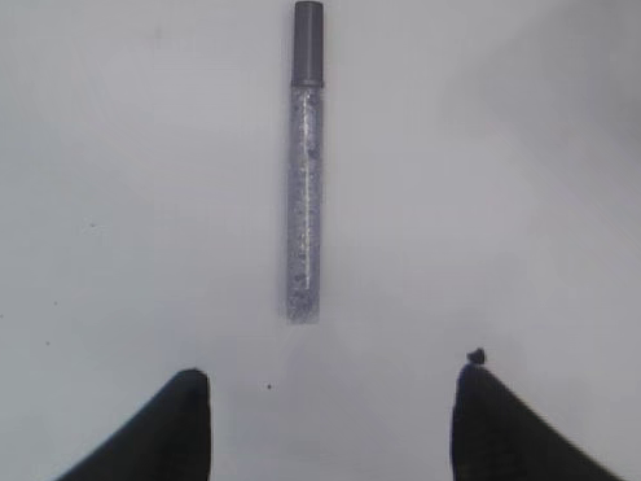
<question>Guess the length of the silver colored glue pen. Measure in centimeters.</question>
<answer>12.8 cm.</answer>
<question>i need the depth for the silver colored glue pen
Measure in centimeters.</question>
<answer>25.2 cm.</answer>
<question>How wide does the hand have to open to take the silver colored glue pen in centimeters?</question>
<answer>1.3 cm.</answer>
